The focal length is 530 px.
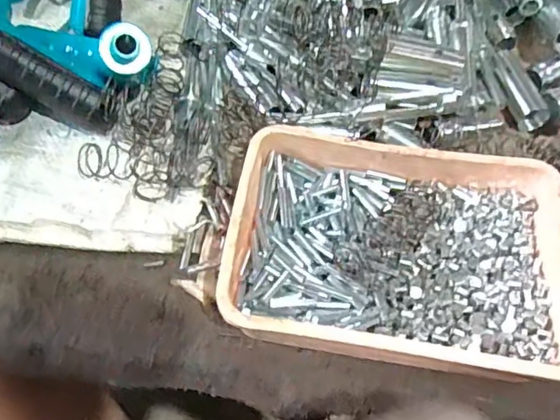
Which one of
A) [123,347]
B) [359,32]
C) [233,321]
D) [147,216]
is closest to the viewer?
[233,321]

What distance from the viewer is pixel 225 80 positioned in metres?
0.408

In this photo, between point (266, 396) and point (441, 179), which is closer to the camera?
point (266, 396)

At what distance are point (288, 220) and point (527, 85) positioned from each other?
235mm

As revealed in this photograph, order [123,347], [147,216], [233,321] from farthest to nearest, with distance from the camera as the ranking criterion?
1. [147,216]
2. [123,347]
3. [233,321]

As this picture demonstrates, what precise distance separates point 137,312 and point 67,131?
0.159 m

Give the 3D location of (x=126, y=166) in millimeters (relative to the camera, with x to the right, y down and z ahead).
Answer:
(-109, -31, 374)

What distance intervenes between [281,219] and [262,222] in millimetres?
12

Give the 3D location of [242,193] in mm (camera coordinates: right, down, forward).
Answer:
(-23, -10, 318)

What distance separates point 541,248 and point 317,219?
141mm

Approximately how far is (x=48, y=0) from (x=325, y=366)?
0.400m

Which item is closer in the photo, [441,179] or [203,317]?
[203,317]

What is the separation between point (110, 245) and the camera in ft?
1.106

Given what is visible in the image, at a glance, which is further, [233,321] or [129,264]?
[129,264]

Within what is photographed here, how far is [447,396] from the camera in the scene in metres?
0.306

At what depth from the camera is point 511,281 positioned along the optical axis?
324mm

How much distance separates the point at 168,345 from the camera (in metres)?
0.308

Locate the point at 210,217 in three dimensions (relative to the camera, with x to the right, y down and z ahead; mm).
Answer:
(-47, 5, 356)

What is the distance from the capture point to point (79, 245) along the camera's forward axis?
33.6 cm

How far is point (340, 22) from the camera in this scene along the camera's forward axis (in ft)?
1.319

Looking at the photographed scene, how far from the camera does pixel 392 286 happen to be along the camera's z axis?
1.057ft

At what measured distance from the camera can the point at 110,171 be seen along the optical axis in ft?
1.221

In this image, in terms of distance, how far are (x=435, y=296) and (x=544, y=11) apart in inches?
11.32
